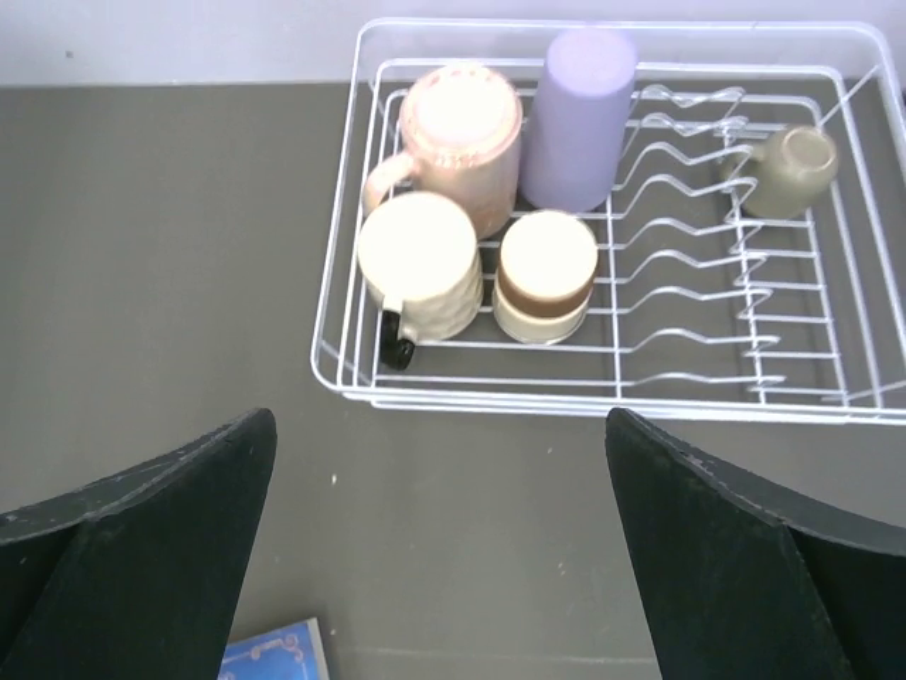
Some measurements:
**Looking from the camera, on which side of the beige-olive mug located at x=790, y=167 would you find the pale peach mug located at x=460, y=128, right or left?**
Left

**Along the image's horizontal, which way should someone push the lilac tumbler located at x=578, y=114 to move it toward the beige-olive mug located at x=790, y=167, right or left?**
Right

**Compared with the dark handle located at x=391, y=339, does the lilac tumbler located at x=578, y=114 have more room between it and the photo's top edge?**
No

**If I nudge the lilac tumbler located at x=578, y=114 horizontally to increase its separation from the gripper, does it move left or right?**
Right

